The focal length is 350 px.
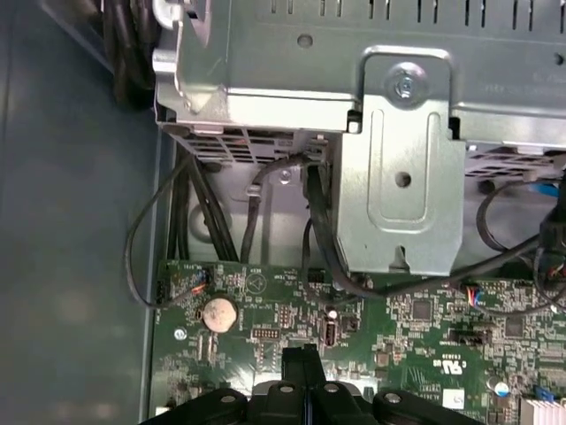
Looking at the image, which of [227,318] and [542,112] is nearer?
[542,112]

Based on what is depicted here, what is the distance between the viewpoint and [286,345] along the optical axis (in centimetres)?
21.3

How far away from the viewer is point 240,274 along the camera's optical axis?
0.214 m

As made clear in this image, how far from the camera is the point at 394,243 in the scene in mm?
133

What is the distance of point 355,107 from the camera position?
0.451 feet

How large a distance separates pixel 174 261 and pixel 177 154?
0.213 ft

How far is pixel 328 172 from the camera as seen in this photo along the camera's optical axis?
0.501 feet

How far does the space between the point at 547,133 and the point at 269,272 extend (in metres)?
0.152

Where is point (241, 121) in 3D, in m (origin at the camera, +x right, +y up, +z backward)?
(-0.015, 0.037, -0.137)

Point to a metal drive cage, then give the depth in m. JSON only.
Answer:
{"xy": [402, 177], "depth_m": 0.135}

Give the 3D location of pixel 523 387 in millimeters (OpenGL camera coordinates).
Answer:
(149, -105, -214)

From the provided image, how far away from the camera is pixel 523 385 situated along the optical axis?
0.214 metres

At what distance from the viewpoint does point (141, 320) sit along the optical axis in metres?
0.199

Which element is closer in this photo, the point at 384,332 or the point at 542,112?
the point at 542,112

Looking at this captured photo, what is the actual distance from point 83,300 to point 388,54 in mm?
153

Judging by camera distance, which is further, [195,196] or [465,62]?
[195,196]

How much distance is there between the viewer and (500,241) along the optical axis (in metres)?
0.229

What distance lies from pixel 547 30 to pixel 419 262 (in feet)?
0.340

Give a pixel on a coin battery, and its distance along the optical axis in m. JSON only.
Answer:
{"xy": [218, 312], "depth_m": 0.207}
